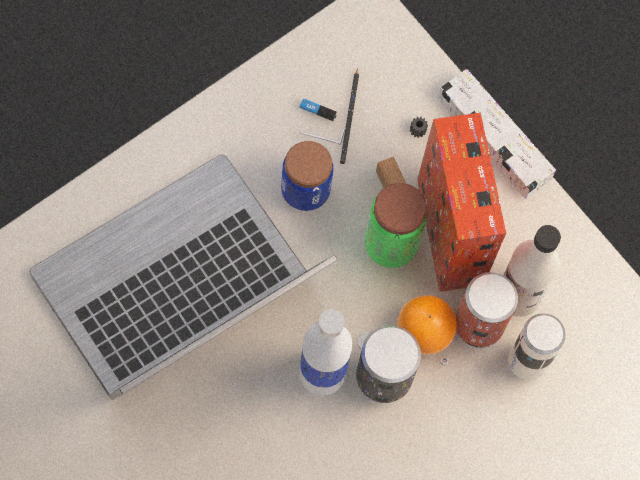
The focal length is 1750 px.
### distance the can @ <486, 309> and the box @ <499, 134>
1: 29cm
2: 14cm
1

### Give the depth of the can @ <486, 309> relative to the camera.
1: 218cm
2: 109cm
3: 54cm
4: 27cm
1

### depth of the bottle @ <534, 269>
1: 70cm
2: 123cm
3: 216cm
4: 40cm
3

